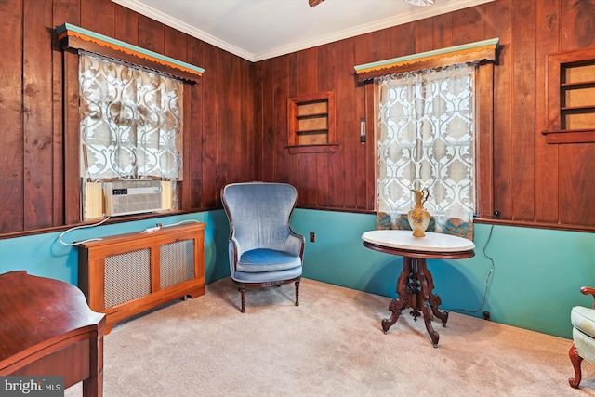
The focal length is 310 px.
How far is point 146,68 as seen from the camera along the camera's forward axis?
268cm

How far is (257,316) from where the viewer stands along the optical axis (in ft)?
8.53

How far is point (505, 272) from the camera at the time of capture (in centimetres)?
247

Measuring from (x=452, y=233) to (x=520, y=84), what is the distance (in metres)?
1.26

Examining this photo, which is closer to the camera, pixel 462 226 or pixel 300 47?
pixel 462 226

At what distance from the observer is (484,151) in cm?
254

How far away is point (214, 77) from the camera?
3.42 metres

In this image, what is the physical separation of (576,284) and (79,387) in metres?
3.24

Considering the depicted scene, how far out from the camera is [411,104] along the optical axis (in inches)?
110

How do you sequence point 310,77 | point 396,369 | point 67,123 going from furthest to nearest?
point 310,77, point 67,123, point 396,369

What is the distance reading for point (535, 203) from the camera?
238 cm

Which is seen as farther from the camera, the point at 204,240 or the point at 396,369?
the point at 204,240

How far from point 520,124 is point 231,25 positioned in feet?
8.82

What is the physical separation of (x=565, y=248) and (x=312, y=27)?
2.85 m

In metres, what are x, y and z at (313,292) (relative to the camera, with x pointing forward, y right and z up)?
(3.15, 0.16, -0.94)

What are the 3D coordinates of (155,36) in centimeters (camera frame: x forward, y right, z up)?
(285, -129, 147)

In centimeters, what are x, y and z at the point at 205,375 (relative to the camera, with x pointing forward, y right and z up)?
(184, -54, -103)

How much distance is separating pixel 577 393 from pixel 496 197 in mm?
1353

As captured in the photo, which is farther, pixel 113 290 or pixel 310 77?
pixel 310 77

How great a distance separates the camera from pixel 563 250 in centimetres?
227

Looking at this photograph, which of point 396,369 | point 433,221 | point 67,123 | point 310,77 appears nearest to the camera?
point 396,369

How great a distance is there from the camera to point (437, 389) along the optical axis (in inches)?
67.9

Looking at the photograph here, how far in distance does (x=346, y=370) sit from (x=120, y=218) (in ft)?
6.86
